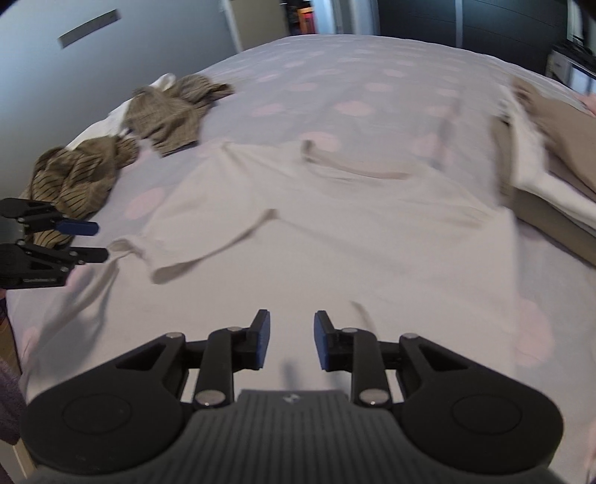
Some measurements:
Input: Point (88,107) is how far from the camera? (Unit: inches)
Output: 47.0 inches
Input: Point (401,253) is less than 20 inches from camera, true?
Output: yes
Input: What's the distance to point (360,269) from the camera position? (Unit: inches)
Output: 9.6 inches
Input: Estimate the distance between the camera and point (389,34). (Unit: inches)
Output: 66.1 inches
Input: Estimate depth: point (119,341). (Unit: inches)
Output: 9.3 inches
Input: Which is closer to the camera if you compare point (468,77) and point (483,226)?
Output: point (483,226)
